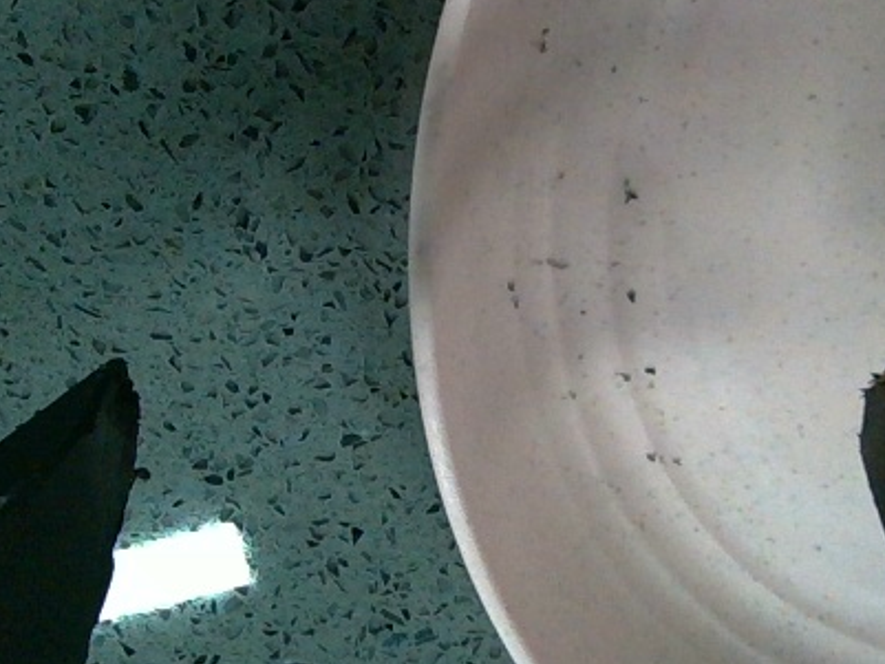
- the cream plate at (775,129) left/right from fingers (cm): right 4
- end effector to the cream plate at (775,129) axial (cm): 4
